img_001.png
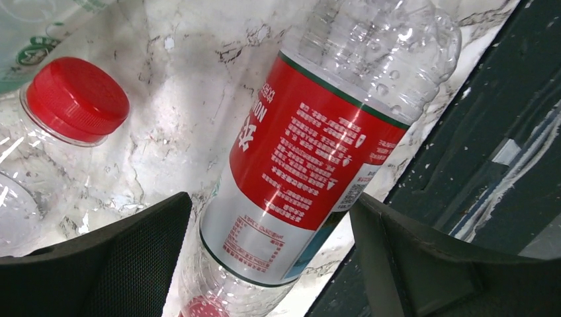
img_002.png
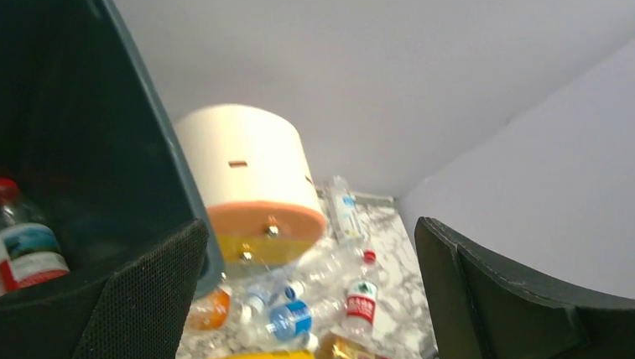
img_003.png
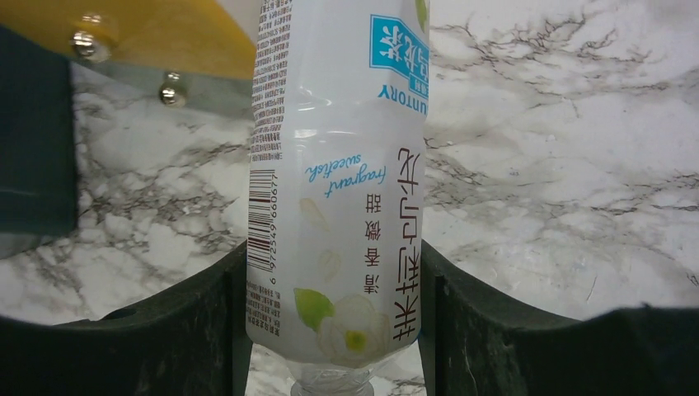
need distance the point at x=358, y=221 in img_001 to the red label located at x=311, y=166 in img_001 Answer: The point at x=358, y=221 in img_001 and the red label located at x=311, y=166 in img_001 are 0.05 m apart.
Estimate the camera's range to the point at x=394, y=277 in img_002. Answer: The camera sees the point at x=394, y=277 in img_002 at a depth of 0.93 m.
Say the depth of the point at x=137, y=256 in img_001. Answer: In camera coordinates, the point at x=137, y=256 in img_001 has a depth of 0.09 m.
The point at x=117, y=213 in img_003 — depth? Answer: Seen from the camera, the point at x=117, y=213 in img_003 lies at a depth of 0.38 m.
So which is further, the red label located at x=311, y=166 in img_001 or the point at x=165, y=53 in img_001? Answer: Comparing the red label located at x=311, y=166 in img_001 with the point at x=165, y=53 in img_001, the object at greater depth is the point at x=165, y=53 in img_001.
